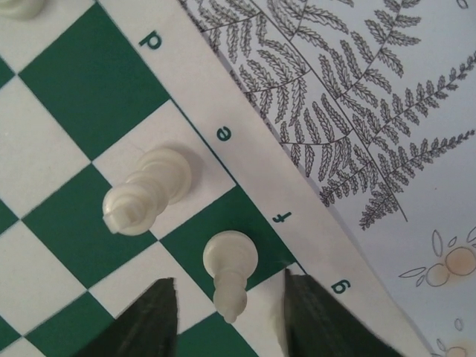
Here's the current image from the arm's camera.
How far should the jaws open to grab the green square @ (90, 78)? Tell me briefly.
=> 3.6 centimeters, roughly.
what depth is the white pawn @ (230, 253) at
Tell me briefly.
=> 11.0 centimeters, roughly.
The green square @ (90, 78) is how far from the square green-and-white chequered board @ (44, 104)? Tell me briefly.
=> About 1.9 centimeters.
